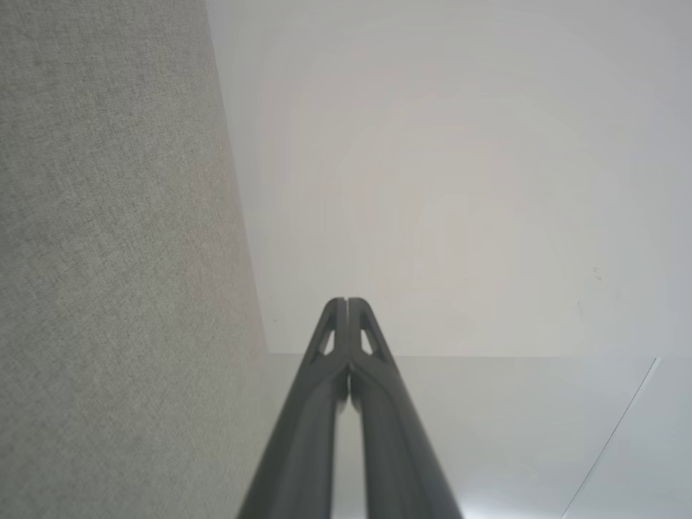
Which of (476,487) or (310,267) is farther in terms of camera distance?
(476,487)

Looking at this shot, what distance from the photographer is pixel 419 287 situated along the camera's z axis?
717 millimetres

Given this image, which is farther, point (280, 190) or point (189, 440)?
point (280, 190)

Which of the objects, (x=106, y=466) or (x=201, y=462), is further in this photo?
(x=201, y=462)

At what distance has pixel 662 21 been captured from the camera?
1.284 ft

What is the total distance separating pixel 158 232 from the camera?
22.7 centimetres

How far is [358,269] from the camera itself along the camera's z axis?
716 mm

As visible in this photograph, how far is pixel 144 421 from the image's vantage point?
216 mm

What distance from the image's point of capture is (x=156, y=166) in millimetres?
226

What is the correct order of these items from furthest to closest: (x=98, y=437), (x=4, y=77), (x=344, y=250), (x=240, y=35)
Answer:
(x=344, y=250) → (x=240, y=35) → (x=98, y=437) → (x=4, y=77)

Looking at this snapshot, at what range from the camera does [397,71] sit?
0.50m

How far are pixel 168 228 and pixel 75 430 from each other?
12.6 centimetres

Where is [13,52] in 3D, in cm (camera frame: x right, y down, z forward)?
(-12.9, -8.0, 12.9)

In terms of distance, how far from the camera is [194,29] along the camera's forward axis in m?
0.28

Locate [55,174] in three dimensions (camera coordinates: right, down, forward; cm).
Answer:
(-12.7, -3.7, 15.1)

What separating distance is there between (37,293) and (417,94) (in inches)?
19.86

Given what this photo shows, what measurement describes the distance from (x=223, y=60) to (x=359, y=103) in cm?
22.5

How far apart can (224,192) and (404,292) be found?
1.558 feet

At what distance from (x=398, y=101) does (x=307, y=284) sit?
1.323ft

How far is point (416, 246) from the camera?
66.5 cm

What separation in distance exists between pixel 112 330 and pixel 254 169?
1.588ft

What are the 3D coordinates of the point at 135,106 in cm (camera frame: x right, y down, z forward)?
(-12.4, -9.0, 20.4)

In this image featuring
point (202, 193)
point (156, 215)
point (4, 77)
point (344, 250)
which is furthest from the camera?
point (344, 250)
